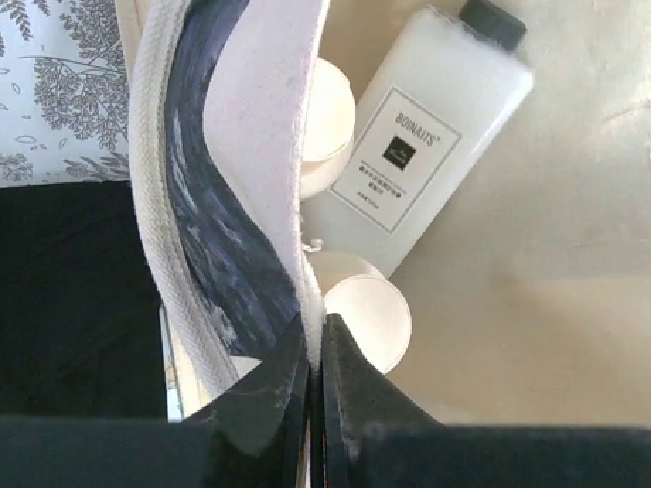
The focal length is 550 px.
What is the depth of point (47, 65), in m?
0.34
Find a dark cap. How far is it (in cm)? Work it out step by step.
Position in the image: (480, 13)
Opposite edges: (464, 5), (520, 40)
Size in pixels = sqrt((520 - 464)^2 + (40 - 5)^2) = 66 px
Physical size ≈ 3.8 cm
Depth = focal length * physical size / size in pixels = 550 * 3.8 / 66 = 31.7 cm
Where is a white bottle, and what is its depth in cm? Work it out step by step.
Position in the image: (449, 85)
Opposite edges: (361, 98), (470, 166)
Size in pixels = sqrt((470 - 361)^2 + (166 - 98)^2) = 128 px
Physical size ≈ 7.5 cm
Depth = focal length * physical size / size in pixels = 550 * 7.5 / 128 = 32.2 cm
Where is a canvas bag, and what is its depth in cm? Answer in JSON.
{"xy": [583, 289], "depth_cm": 31.9}
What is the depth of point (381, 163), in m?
0.33
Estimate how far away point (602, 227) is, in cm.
31.7
